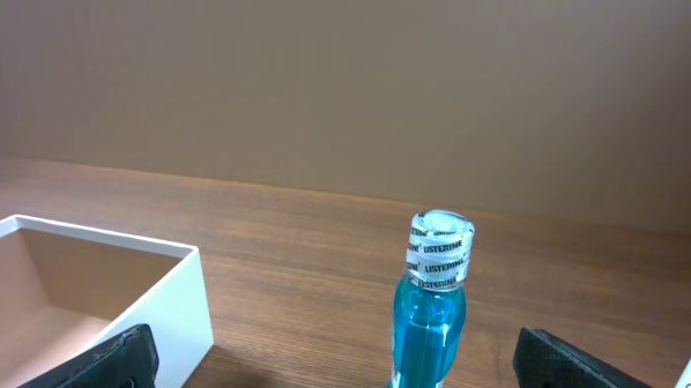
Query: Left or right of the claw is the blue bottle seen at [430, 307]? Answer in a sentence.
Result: The side of the gripper that the blue bottle seen at [430, 307] is on is the right.
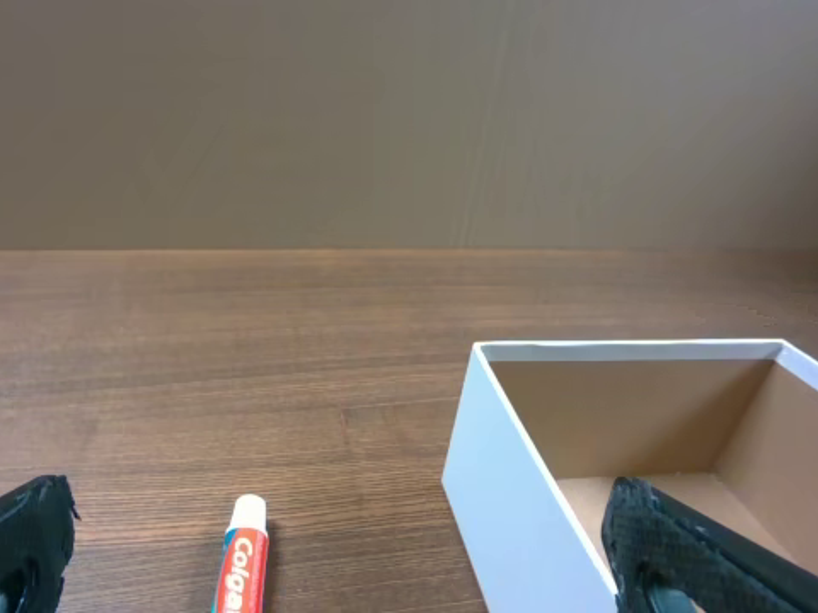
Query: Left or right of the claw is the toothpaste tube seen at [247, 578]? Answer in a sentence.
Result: The side of the gripper that the toothpaste tube seen at [247, 578] is on is the left.
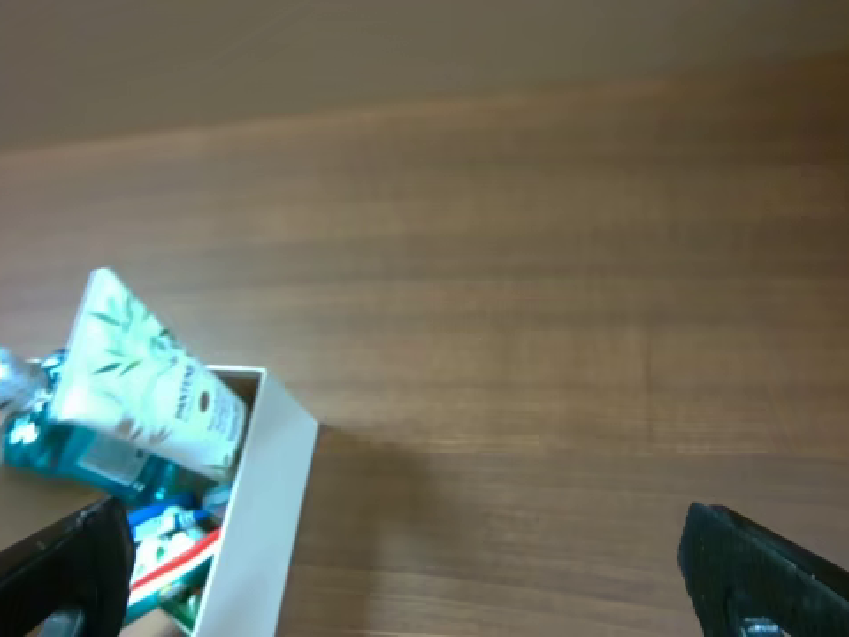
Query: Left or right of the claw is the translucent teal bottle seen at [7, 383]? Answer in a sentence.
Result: The side of the gripper that the translucent teal bottle seen at [7, 383] is on is the left.
